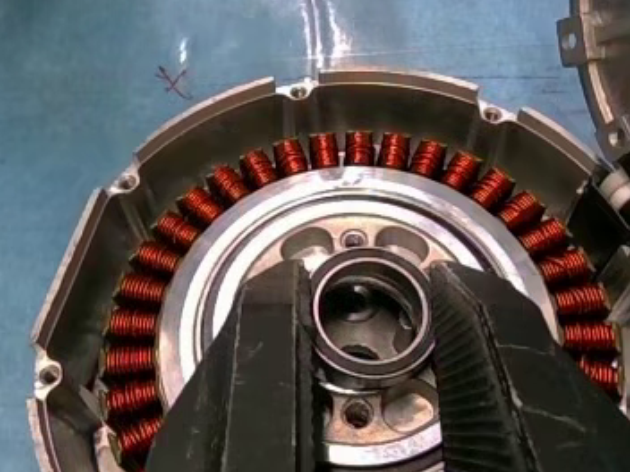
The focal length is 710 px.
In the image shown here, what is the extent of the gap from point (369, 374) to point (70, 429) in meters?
0.054

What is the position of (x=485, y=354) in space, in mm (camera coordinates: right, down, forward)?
(18, 12, 75)

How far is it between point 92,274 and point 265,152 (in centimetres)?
3.9

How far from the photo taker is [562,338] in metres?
0.114

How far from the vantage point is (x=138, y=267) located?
126 millimetres

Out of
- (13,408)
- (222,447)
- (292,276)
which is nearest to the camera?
(222,447)

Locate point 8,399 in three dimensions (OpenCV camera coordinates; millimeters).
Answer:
(-60, 32, 137)

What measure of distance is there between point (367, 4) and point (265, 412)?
149 mm

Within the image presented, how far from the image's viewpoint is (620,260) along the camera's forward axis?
115 mm

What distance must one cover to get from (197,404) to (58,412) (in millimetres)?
55

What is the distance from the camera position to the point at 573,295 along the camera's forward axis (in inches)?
4.56

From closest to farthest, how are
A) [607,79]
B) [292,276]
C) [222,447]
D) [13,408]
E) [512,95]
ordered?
1. [222,447]
2. [292,276]
3. [607,79]
4. [13,408]
5. [512,95]

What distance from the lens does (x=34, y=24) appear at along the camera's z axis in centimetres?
19.1

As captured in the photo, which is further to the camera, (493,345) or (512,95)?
(512,95)

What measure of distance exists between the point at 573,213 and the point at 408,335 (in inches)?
1.59

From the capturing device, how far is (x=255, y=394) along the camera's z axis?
0.220ft

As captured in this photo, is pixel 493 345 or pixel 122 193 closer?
pixel 493 345

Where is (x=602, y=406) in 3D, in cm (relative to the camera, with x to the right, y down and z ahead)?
(2.7, 1.6, 6.8)

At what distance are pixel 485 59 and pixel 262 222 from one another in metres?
0.086

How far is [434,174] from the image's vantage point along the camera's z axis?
0.128 m

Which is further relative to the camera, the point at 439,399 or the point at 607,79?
the point at 607,79

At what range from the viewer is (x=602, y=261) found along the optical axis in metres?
0.120

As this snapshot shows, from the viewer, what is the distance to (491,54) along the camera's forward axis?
0.179 meters
